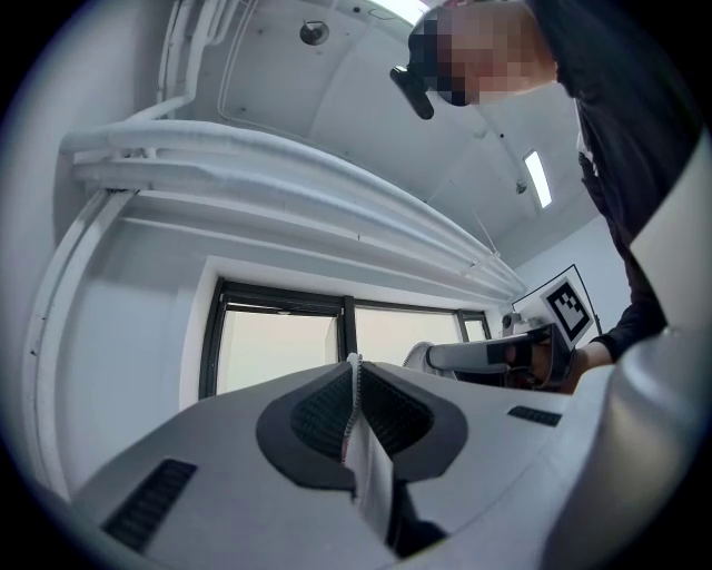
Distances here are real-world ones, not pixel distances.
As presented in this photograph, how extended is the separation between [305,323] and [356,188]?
0.931 meters

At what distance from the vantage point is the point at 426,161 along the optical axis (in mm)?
1713

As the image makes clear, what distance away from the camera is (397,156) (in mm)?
1666

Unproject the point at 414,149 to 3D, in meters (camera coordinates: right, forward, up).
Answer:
(0.683, 1.588, 1.542)

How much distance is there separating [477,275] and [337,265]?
5.427ft

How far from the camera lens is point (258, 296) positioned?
1.040 meters

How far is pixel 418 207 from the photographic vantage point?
84.6 centimetres

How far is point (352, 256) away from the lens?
1.205m

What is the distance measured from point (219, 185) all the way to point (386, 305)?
148.2cm

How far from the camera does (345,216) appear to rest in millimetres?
859

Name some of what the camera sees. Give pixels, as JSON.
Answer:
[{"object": "window", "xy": [279, 346]}, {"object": "clothing", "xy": [369, 473]}]

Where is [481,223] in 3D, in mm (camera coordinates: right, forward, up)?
(2311, 2571, 1092)

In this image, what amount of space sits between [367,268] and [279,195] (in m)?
0.758

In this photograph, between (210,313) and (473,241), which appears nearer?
(210,313)

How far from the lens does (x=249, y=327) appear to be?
97.8 centimetres

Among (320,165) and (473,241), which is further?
(473,241)

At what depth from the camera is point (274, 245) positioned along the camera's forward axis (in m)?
0.945

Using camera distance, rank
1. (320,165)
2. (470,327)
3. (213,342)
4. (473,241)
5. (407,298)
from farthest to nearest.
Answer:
(470,327)
(407,298)
(473,241)
(213,342)
(320,165)
